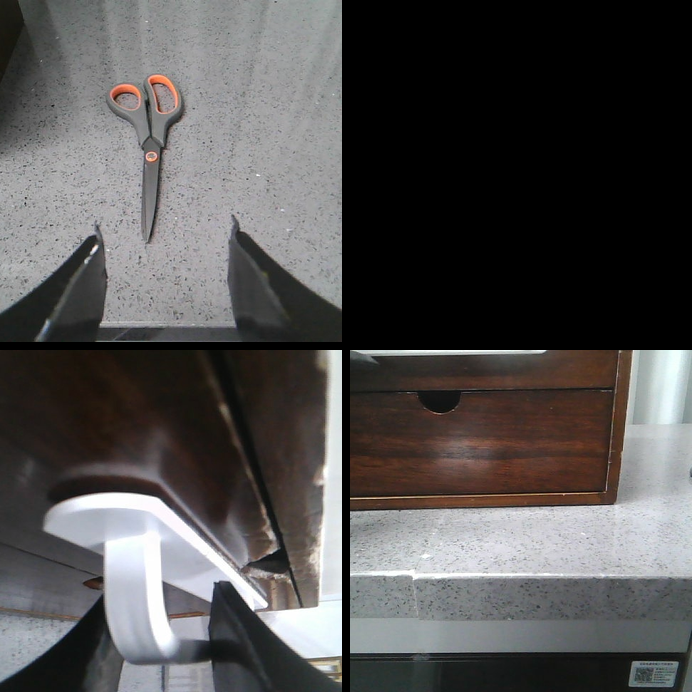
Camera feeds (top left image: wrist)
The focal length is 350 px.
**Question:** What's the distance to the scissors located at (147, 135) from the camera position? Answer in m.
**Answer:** 0.328 m

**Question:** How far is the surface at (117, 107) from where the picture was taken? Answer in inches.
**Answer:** 13.8 in

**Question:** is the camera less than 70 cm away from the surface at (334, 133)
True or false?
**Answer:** True

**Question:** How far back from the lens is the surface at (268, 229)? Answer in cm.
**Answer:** 28.0 cm

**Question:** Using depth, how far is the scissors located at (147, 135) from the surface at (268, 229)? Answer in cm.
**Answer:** 13.6 cm

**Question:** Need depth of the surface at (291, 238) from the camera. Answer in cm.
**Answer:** 27.5 cm

